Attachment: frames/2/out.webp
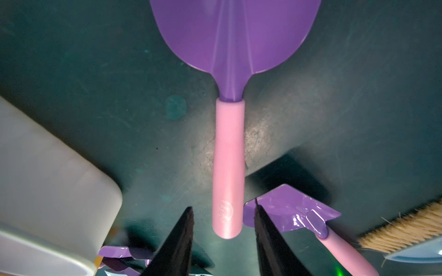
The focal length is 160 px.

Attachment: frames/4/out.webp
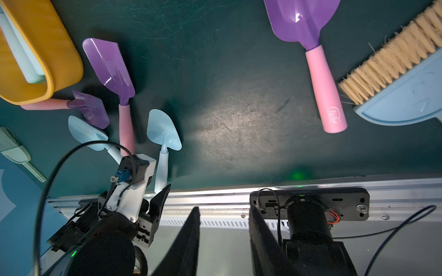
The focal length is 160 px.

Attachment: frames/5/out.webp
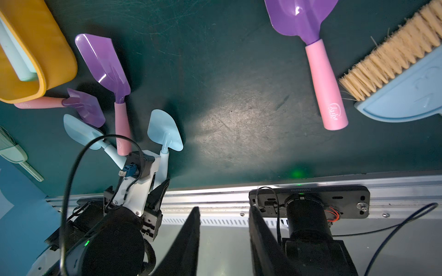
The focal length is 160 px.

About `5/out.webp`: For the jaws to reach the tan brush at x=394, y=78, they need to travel 19.3 cm to the right, 5.9 cm up and 11.8 cm forward.
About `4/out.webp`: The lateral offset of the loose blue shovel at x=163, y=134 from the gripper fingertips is 11.2 cm to the left.
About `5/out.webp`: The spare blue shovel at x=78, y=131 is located 40.1 cm from the end effector's fingertips.
